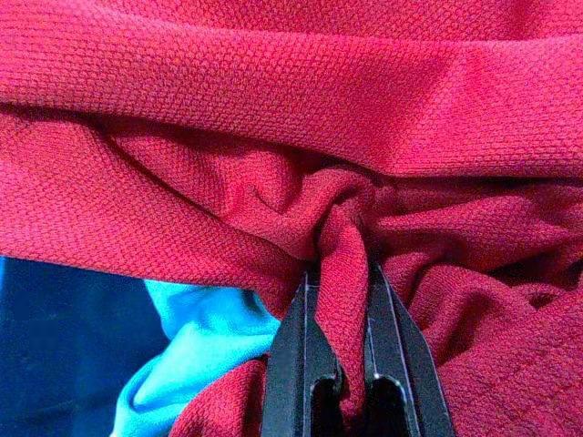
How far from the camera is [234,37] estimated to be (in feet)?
0.206

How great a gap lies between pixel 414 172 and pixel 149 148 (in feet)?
0.183

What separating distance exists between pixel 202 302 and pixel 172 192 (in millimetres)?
44

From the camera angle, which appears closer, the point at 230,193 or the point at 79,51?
the point at 79,51

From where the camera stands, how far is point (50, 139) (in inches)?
2.87

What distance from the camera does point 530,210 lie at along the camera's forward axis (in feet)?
0.257

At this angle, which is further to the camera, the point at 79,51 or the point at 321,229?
the point at 321,229

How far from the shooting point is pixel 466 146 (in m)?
0.072

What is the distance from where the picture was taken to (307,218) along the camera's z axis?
0.080 metres

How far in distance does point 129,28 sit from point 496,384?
0.297 ft

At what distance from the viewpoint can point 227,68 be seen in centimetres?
6.4

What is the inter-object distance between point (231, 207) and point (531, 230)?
66 mm

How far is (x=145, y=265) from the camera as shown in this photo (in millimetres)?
75

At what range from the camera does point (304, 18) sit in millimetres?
74

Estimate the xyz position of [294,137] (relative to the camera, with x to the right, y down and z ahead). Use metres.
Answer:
(0.000, -0.016, 0.074)

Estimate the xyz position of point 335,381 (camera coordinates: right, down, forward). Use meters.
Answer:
(0.007, 0.029, 0.066)

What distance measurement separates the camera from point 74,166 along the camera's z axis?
73 millimetres

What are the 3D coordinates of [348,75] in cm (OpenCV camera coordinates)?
(1.0, -2.6, 6.7)
